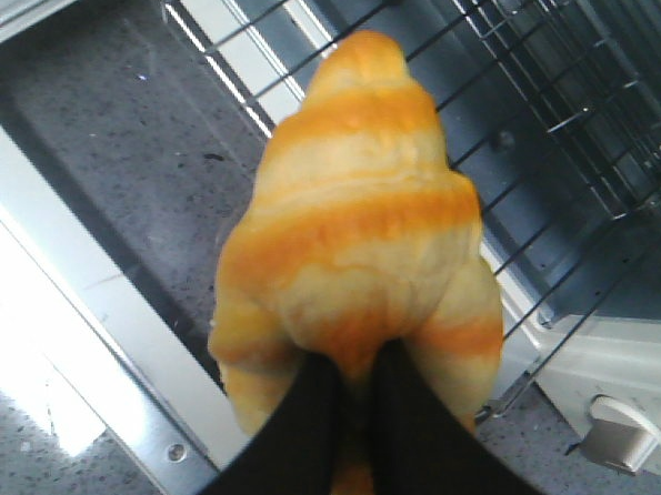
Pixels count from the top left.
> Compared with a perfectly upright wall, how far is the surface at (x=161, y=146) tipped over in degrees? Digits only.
90
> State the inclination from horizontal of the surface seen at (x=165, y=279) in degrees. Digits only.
4
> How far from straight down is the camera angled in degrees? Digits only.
18
